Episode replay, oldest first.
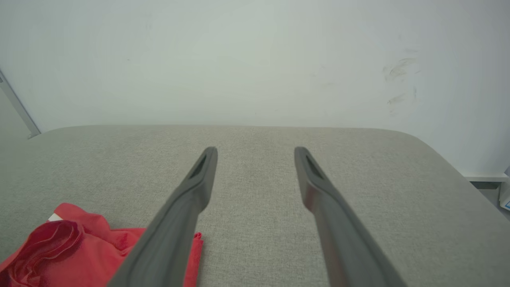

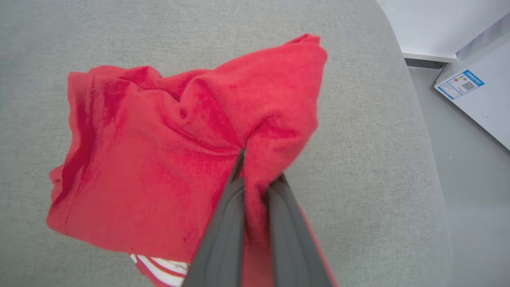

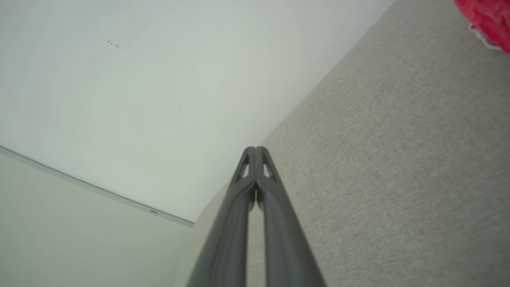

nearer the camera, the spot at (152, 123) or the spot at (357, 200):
The spot at (357, 200)
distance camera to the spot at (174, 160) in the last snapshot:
82.2 cm
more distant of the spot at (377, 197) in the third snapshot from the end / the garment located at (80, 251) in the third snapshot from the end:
The spot at (377, 197) in the third snapshot from the end
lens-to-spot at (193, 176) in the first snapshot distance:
8.7 cm
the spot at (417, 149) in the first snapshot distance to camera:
40.4 cm
